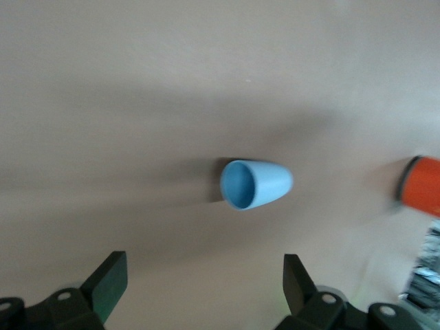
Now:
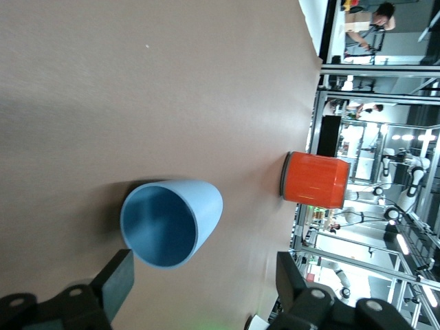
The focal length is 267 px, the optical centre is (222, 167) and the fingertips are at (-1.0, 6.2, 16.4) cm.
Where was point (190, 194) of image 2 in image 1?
[260, 170]
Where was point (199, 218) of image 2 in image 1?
[261, 186]
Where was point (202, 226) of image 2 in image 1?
[264, 192]
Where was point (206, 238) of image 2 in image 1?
[268, 202]
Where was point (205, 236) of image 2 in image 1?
[266, 200]
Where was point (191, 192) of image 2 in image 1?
[262, 169]
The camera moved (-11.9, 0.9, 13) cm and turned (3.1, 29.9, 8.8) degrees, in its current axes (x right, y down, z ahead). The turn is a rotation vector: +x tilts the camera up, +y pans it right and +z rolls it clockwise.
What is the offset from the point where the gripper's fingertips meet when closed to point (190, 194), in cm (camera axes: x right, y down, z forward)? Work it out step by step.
Match in image 1: (260, 170)
Lens distortion: small
Without the rotation = (260, 170) rotated by (-3.1, -29.9, -8.8) degrees = (117, 191)
Disparity in x = 117 - 190 = -73 px
Pixels from centre = 117 - 222 = -105 px
Depth = (focal length * move right - pixels from centre * move ahead) / disparity = (267 * (-11.9) - (-105) * 13) / (-73) = (-3177.3 - (-1365)) / (-73) = -1812.3 / (-73) = 24.8 cm
Right of the camera = (x - centre x) * depth / focal length = (190 - 222) * 24.8 / 267 = -3.0 cm
Down from the camera = (y - centre y) * depth / focal length = (194 - 167) * 24.8 / 267 = 2.5 cm
From the fingertips = (right, down, depth) - fingertips = (-3.0, 2.5, 24.8) - (-1.0, 6.2, 16.4) = (-2.0, -3.7, 8.4) cm
Would closing now pinch that exact spot? no
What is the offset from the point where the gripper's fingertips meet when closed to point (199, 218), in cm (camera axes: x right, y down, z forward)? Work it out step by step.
Match in image 1: (261, 186)
Lens distortion: small
Without the rotation = (261, 186) rotated by (-3.1, -29.9, -8.8) degrees = (121, 207)
Disparity in x = 121 - 199 = -78 px
Pixels from centre = 121 - 222 = -101 px
Depth = (focal length * move right - pixels from centre * move ahead) / disparity = (267 * (-11.9) - (-101) * 13) / (-78) = (-3177.3 - (-1313)) / (-78) = -1864.3 / (-78) = 23.9 cm
Right of the camera = (x - centre x) * depth / focal length = (199 - 222) * 23.9 / 267 = -2.1 cm
Down from the camera = (y - centre y) * depth / focal length = (218 - 167) * 23.9 / 267 = 4.6 cm
From the fingertips = (right, down, depth) - fingertips = (-2.1, 4.6, 23.9) - (-1.0, 6.2, 16.4) = (-1.1, -1.6, 7.5) cm
Would closing now pinch that exact spot? no
